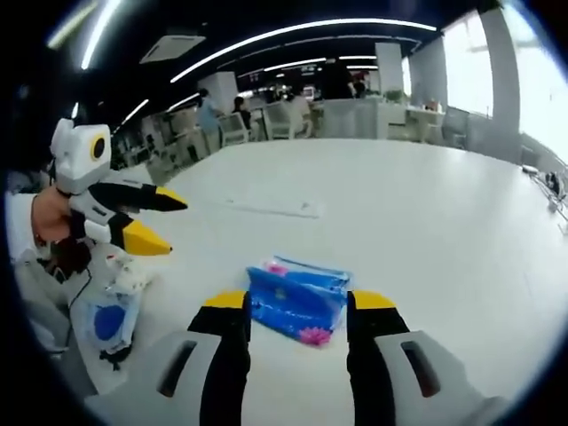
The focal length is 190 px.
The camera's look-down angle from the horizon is 34°.
